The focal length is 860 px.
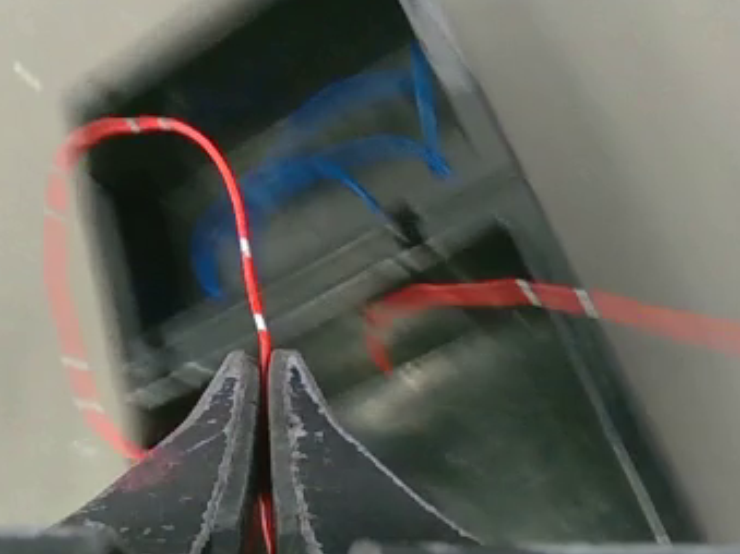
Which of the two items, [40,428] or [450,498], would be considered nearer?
[450,498]

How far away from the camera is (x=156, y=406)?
0.885 feet

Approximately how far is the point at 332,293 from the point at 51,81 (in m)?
0.286

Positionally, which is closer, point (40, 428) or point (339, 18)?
point (339, 18)

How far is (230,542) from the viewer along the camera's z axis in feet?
0.239

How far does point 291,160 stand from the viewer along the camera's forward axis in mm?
364

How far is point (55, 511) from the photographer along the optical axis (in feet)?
1.224

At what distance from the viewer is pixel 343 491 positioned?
0.088m

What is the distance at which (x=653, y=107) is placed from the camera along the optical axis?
1.011 ft

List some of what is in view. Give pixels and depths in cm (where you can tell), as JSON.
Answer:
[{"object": "black bin", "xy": [583, 347], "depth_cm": 21.6}, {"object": "thin red cable", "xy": [241, 219]}]

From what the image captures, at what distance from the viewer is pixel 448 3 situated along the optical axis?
14.07 inches

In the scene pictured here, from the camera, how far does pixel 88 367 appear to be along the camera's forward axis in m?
0.387

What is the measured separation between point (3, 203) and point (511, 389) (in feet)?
0.972

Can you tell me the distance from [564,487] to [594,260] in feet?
0.254

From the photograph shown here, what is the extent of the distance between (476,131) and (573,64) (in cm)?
10.1

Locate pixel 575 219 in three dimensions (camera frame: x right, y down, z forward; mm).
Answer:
(72, -21, 309)

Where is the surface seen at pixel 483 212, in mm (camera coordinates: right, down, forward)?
(30, -18, 236)

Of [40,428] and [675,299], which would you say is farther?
[40,428]
